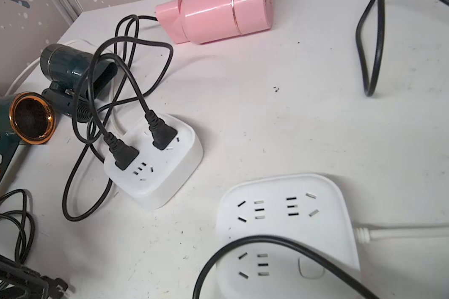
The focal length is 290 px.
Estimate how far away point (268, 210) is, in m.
0.226
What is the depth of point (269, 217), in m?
0.223
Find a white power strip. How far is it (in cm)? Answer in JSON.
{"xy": [155, 175], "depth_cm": 29.5}
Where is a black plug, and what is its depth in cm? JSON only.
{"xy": [124, 152], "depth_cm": 31.2}
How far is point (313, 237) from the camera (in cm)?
20.2
